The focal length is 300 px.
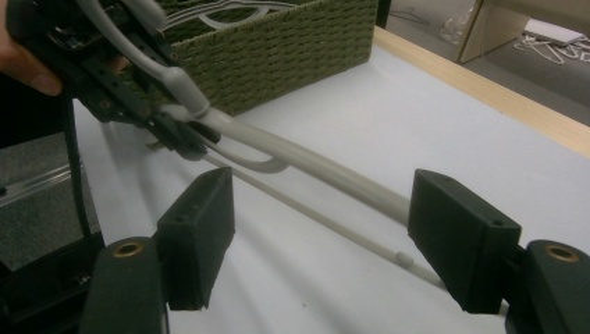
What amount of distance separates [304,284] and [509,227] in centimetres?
21.8

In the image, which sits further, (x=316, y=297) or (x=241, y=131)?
(x=316, y=297)

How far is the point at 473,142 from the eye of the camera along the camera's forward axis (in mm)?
370

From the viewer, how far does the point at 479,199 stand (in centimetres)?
7.9

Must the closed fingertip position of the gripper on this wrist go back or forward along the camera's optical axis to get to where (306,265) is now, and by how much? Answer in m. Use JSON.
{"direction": "forward", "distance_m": 0.162}

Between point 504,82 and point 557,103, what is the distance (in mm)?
252

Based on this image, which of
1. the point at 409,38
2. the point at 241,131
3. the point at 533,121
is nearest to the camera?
the point at 241,131

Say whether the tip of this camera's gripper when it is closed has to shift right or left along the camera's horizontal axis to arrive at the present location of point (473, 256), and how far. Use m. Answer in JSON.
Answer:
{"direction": "right", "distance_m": 0.034}

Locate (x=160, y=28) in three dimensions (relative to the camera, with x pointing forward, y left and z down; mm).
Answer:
(214, 95, -99)

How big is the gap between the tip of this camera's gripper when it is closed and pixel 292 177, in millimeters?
231

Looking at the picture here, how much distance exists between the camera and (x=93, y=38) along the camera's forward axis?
0.631 ft

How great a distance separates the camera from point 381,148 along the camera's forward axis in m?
0.369

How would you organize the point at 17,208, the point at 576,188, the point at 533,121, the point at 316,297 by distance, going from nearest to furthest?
the point at 316,297
the point at 576,188
the point at 533,121
the point at 17,208

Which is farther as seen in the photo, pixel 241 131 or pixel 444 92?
pixel 444 92

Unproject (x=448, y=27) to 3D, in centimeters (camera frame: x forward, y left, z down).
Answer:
(201.6, -104.2, -94.7)

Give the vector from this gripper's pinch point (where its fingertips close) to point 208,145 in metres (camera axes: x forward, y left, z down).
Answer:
(0.111, 0.072, -0.025)

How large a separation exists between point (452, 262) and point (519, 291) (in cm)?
1.6

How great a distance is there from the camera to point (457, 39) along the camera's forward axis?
1.897 metres

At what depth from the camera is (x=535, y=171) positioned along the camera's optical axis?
0.336 m

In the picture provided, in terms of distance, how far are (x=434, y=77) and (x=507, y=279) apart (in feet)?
1.525

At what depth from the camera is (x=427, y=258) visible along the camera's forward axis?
0.302 feet

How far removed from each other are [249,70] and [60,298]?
323mm

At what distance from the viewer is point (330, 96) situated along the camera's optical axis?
0.444m

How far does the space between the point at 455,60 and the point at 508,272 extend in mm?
1985

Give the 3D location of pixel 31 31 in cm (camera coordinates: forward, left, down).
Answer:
(17.5, 15.3, -8.0)

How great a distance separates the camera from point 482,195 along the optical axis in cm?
31.8

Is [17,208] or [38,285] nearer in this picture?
[38,285]
